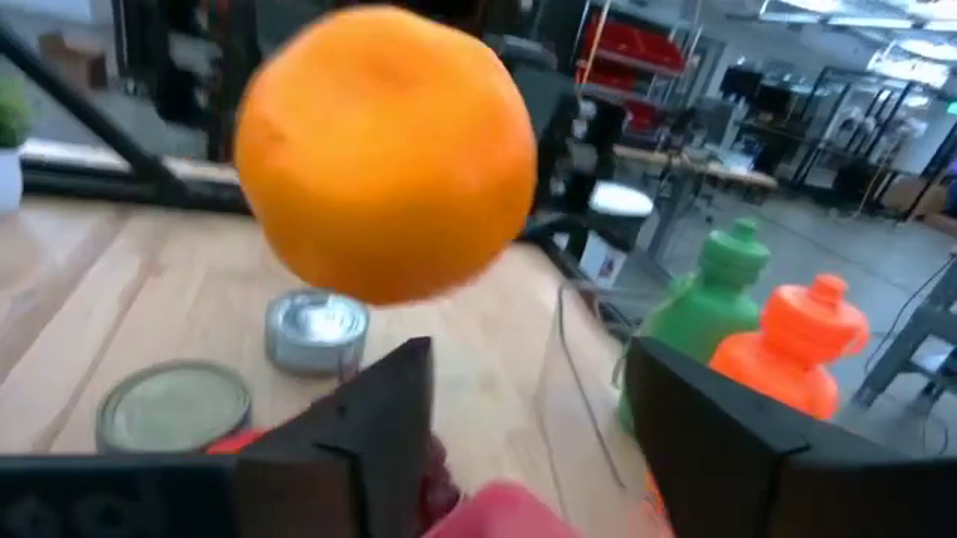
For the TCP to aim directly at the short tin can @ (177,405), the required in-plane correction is 192mm to the left and 118mm down.
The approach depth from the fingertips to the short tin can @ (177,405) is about 144mm.
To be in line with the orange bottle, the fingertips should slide 166mm to the right.
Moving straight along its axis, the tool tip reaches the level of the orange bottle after 162mm.
